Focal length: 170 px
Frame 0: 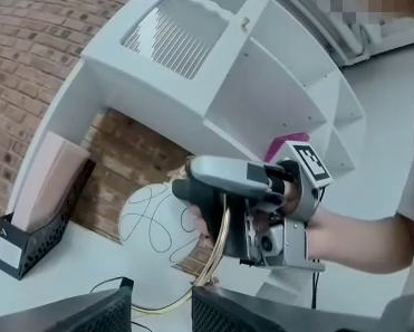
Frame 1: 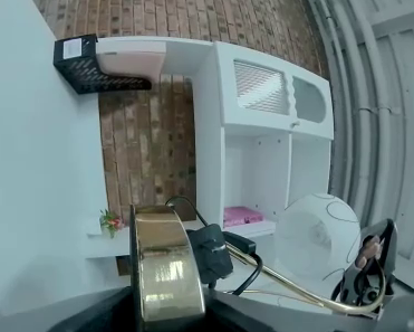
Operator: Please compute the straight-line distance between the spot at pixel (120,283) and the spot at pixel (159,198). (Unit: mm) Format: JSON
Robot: {"result_mm": 481}
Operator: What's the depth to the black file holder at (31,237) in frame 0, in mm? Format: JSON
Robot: {"result_mm": 194}
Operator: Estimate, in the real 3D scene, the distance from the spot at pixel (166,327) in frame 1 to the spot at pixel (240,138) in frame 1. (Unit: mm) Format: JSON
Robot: {"result_mm": 892}
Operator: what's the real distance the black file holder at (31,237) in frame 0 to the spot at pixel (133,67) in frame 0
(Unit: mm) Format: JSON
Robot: {"result_mm": 412}
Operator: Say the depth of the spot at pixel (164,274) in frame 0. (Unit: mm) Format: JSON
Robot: {"result_mm": 544}
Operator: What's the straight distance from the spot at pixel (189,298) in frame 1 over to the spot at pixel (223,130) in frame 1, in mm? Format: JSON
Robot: {"result_mm": 560}
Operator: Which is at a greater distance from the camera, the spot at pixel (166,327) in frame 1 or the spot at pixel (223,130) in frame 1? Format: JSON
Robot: {"result": "spot at pixel (223,130) in frame 1"}
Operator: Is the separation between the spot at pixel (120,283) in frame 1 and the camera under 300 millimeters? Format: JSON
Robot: {"result": false}
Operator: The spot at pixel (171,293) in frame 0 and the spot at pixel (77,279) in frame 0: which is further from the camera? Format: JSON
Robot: {"result": "spot at pixel (171,293) in frame 0"}
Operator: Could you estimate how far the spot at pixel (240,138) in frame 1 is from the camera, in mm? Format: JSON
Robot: {"result_mm": 901}
